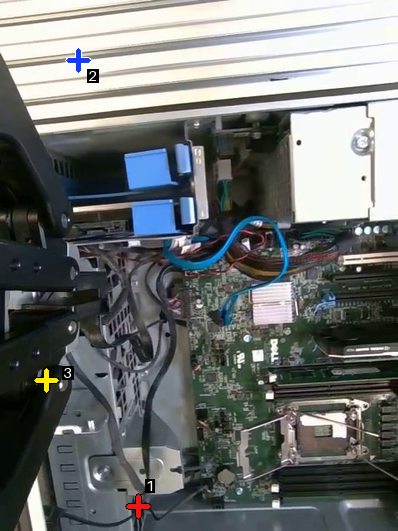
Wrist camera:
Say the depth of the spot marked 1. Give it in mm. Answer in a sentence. The camera is separated from the spot marked 1 by 339 mm.
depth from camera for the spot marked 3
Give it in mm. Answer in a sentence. From the viewpoint of this photo, the spot marked 3 is 96 mm away.
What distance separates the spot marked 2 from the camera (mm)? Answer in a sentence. Looking through the camera, the spot marked 2 is about 331 mm away.
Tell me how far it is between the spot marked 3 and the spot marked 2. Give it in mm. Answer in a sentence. A straight line from the spot marked 3 to the spot marked 2 would be 346 mm long.
